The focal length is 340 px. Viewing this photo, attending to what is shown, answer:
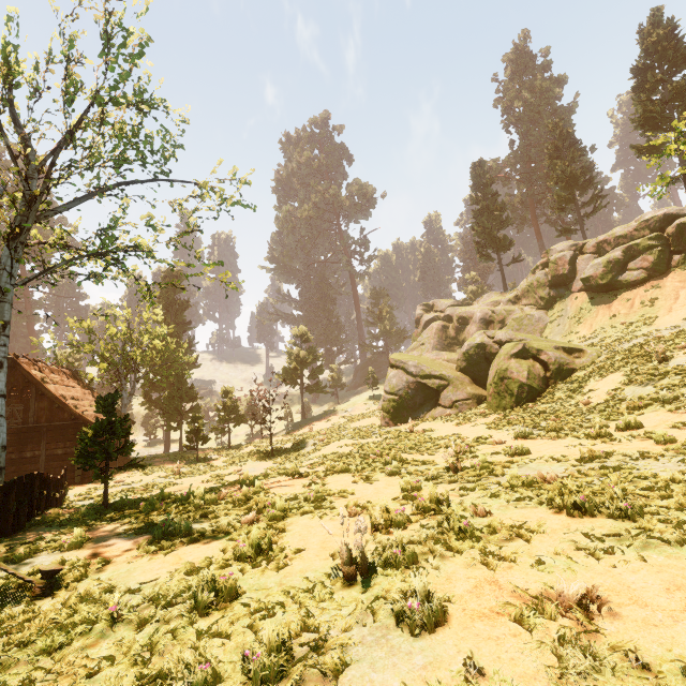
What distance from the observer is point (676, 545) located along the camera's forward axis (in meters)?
4.09

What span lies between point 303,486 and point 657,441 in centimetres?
888

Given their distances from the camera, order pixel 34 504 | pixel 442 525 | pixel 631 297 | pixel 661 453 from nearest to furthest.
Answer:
pixel 442 525, pixel 661 453, pixel 34 504, pixel 631 297

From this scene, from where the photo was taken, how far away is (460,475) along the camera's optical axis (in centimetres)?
866

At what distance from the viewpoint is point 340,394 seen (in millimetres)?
71000

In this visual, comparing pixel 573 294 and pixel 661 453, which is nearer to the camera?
pixel 661 453

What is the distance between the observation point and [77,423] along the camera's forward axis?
2117cm

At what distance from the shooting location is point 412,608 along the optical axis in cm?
329

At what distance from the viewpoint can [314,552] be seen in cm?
538

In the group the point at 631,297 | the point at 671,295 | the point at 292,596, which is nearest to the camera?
the point at 292,596

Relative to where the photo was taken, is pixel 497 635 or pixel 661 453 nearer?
pixel 497 635

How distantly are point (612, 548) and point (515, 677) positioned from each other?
258 cm

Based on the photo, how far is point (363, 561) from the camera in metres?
4.42

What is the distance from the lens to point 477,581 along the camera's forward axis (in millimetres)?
3969

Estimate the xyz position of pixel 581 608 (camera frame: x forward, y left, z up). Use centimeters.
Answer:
(327, -228, -253)

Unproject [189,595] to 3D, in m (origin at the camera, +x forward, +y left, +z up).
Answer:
(4.21, 1.89, -3.10)

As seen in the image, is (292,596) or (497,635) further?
(292,596)

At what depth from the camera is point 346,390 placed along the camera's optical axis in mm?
71250

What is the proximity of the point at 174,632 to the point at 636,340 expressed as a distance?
22.6 m

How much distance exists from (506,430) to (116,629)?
1345cm

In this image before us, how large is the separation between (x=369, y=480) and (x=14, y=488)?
29.7 ft

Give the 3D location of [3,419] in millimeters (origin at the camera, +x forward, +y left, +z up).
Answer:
(9805, 9697, -2191)

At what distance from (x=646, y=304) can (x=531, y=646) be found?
80.0 ft
